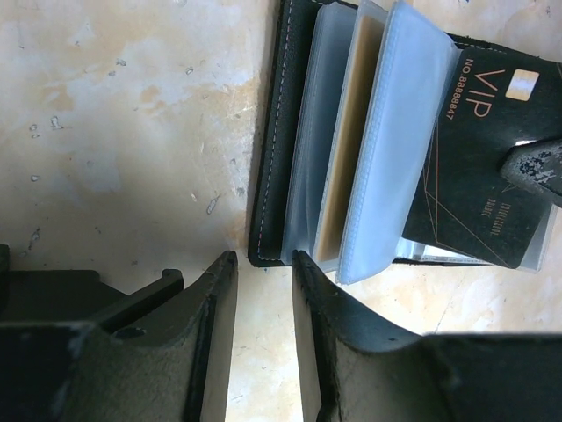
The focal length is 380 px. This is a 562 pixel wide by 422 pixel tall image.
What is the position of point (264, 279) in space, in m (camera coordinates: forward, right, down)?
(0.161, -0.007, 0.029)

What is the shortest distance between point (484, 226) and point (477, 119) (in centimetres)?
4.6

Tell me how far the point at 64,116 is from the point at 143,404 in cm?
10.4

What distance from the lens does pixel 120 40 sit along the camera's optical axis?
0.119 m

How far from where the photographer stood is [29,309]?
10.2 cm

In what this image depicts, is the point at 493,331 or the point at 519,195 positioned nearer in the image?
the point at 519,195

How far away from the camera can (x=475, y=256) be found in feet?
0.571

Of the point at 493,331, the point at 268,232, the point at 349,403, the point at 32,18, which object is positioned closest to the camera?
the point at 349,403

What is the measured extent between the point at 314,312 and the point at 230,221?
0.070 meters

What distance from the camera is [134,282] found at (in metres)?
0.139

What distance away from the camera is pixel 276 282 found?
163 millimetres

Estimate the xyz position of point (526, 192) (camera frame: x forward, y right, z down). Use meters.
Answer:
(0.165, 0.104, -0.008)

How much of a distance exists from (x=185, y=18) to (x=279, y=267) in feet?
0.332

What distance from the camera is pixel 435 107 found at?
15.2 cm

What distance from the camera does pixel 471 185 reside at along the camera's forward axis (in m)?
0.166

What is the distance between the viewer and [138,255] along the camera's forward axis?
0.137 meters

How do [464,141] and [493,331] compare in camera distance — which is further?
[493,331]
